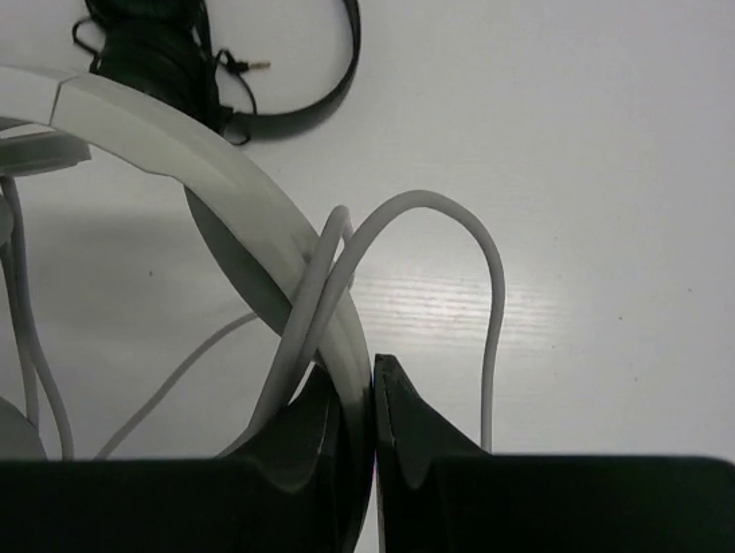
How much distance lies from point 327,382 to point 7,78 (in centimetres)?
8.3

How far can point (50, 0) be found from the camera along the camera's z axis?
351mm

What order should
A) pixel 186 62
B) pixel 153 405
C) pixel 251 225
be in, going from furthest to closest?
pixel 153 405 > pixel 186 62 > pixel 251 225

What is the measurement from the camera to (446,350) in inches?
14.06

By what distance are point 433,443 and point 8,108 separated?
0.308 ft

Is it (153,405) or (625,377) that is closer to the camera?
(153,405)

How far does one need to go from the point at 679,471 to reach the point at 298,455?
57 millimetres

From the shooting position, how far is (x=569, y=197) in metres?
0.371

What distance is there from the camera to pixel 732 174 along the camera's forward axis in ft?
1.254

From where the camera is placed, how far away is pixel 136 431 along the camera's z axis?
338 millimetres

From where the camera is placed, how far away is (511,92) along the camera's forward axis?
14.66 inches

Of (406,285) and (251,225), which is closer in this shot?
(251,225)

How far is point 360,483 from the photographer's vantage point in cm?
11.1

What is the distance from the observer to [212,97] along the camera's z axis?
31.1 cm

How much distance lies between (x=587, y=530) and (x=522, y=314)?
1.132 ft

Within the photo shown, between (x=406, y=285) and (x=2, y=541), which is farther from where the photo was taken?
(x=406, y=285)

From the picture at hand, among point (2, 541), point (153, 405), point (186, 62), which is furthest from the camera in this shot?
point (153, 405)

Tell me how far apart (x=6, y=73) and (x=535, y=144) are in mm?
337

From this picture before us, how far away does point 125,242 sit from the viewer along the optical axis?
345 mm

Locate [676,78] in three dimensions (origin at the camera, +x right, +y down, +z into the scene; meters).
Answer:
(0.225, -0.144, 0.383)

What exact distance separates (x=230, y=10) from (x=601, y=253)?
0.305 meters

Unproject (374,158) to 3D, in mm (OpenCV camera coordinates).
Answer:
(5, -80, 362)

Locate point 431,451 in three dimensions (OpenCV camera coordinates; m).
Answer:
(0.010, 0.027, 0.081)
